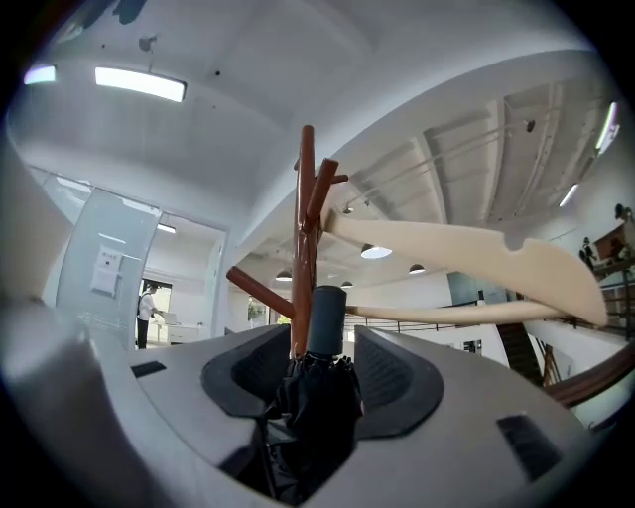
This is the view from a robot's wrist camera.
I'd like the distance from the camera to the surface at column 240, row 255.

approximately 2.30 m

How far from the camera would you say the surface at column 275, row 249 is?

approximately 5.03 m

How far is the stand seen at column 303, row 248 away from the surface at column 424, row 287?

approximately 5.76 m

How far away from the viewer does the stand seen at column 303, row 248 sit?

approximately 0.19 m

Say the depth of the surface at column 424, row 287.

approximately 4.47 m

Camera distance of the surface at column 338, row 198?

approximately 3.19 m

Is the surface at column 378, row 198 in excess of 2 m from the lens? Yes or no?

yes

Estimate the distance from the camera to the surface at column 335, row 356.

approximately 0.11 m

